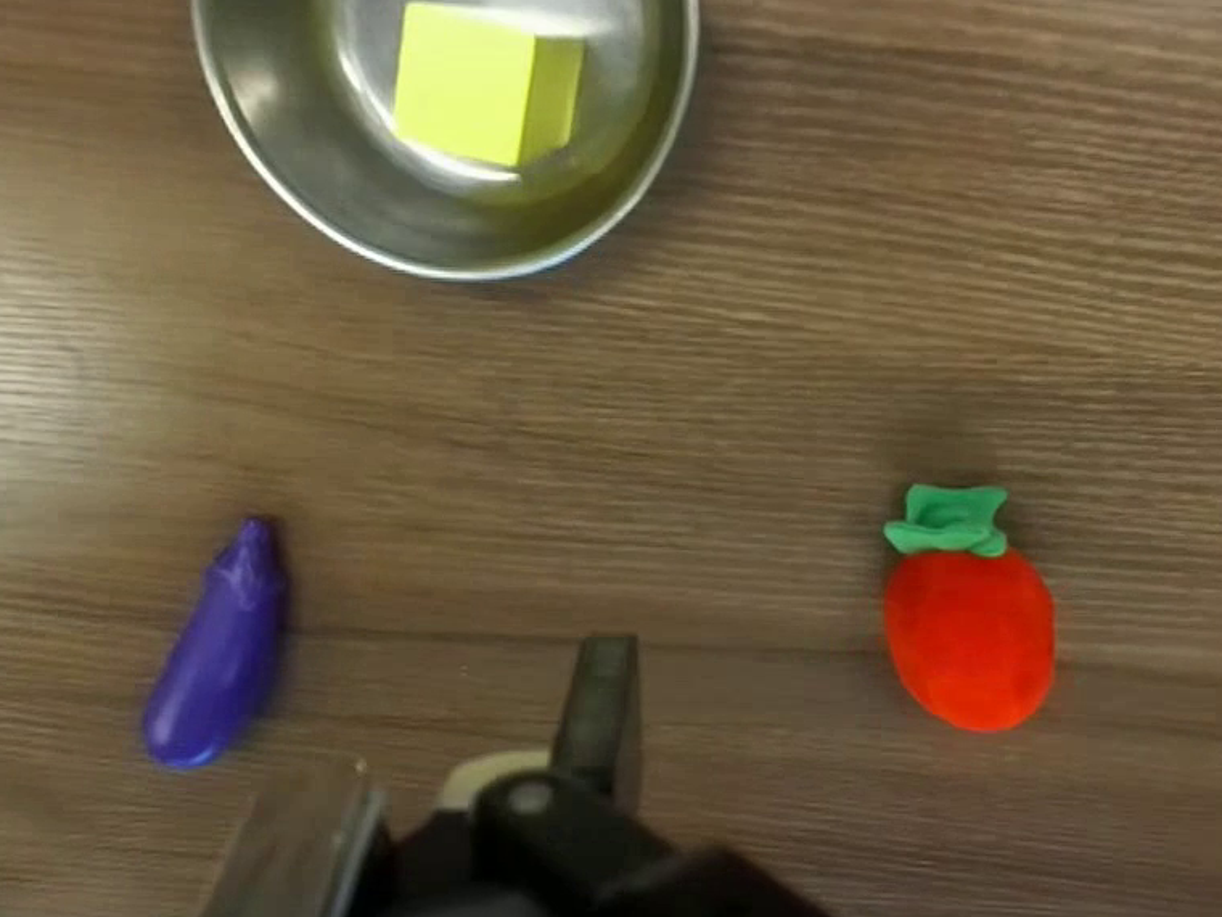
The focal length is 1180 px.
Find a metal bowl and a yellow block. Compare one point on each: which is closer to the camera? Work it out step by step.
Metal bowl: pixel (449, 219), depth ~ 32.1 cm
Yellow block: pixel (484, 74), depth ~ 26.9 cm
Comparison: 26.9 < 32.1
Answer: yellow block
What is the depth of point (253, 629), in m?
0.376
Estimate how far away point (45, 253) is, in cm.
35.5
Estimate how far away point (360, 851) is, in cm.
10.5
